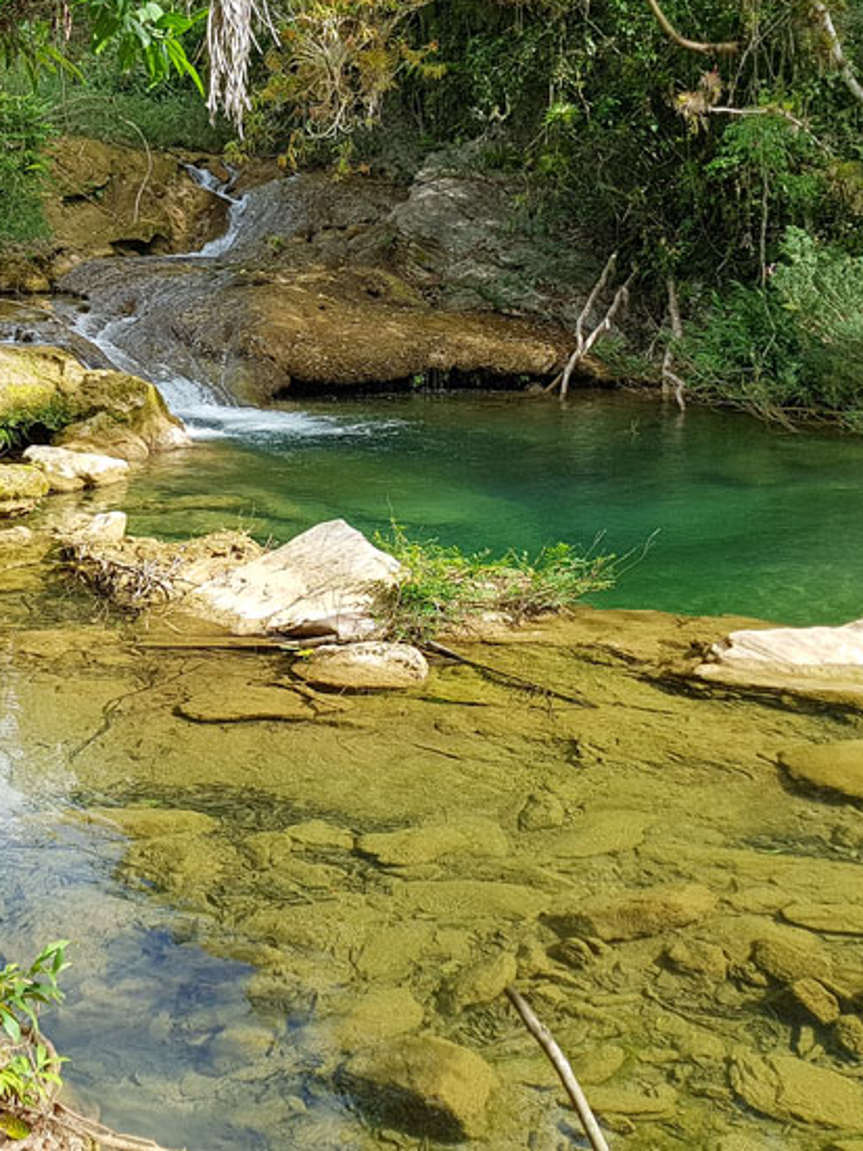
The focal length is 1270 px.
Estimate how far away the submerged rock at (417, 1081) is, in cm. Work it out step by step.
Opposite edges: (341, 1065), (488, 1106)
Actual size ≈ 34.2 cm
Apparent size = √((488 − 341)² + (1106 − 1065)²) = 153 px
Depth = focal length × actual size ÷ apparent size = 1270 × 34.2 ÷ 153 = 283.9 cm
